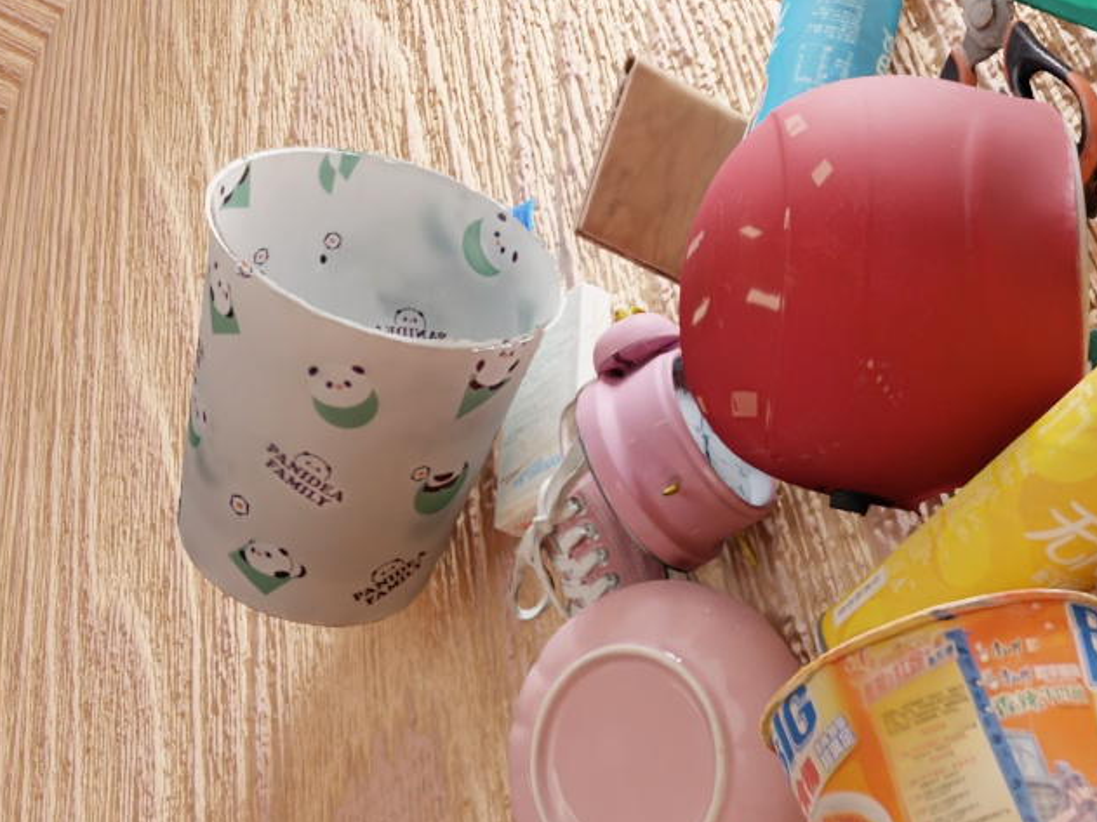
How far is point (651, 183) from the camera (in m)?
0.955
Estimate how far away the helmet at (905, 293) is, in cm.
76.2
